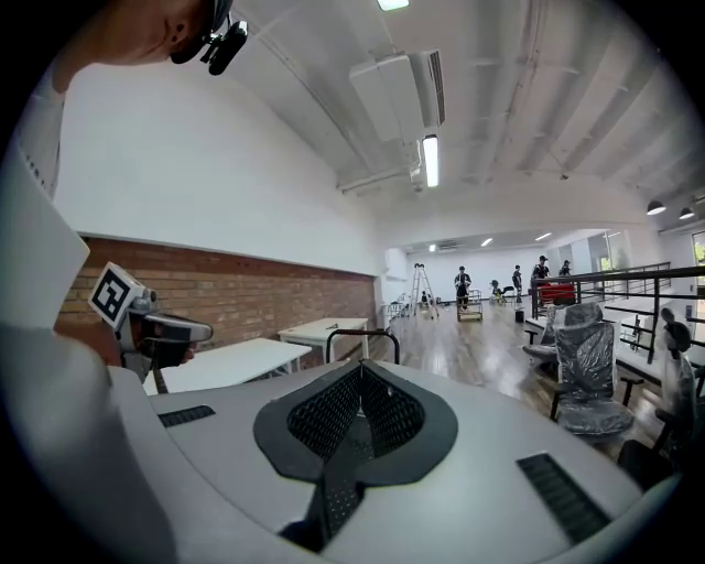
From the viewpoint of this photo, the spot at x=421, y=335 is 3.43 m away.
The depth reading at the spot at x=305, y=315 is 1.84 m.
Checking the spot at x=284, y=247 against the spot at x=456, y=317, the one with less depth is the spot at x=284, y=247.
